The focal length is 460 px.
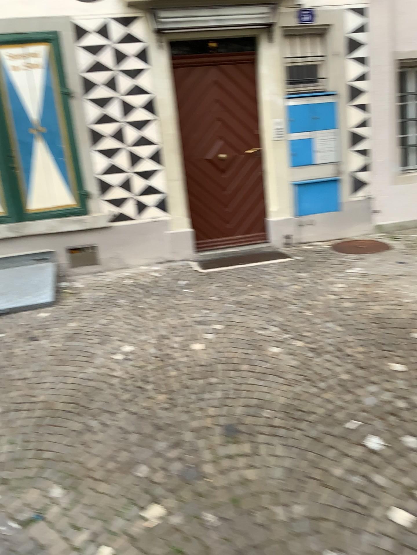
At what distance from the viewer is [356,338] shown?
10.5 feet

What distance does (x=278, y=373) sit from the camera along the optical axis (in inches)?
114

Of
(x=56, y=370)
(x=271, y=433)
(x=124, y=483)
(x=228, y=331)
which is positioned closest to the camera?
(x=124, y=483)

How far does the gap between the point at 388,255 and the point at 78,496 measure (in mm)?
3961

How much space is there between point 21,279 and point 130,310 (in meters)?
1.44

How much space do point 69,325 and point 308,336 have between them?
6.77ft

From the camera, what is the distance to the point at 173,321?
385 cm

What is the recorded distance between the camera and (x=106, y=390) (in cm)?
293

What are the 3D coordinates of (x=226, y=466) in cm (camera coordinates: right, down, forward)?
(8, 89, 217)

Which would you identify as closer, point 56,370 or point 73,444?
point 73,444

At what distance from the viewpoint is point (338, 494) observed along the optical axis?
194 centimetres

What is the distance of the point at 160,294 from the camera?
14.8 feet

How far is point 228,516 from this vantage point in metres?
1.89

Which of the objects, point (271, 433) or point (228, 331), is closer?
point (271, 433)

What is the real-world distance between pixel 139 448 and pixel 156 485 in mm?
293

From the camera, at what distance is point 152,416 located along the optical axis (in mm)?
2607

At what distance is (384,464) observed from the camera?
2070mm

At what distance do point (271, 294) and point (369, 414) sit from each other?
1.85 m

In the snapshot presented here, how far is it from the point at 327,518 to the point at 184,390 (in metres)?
1.19

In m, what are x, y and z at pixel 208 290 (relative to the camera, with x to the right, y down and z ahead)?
(-0.01, 0.14, 4.45)

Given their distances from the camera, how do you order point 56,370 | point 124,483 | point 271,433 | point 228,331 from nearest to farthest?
point 124,483, point 271,433, point 56,370, point 228,331

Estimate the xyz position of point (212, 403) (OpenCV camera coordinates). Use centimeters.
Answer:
(2, 73, 266)
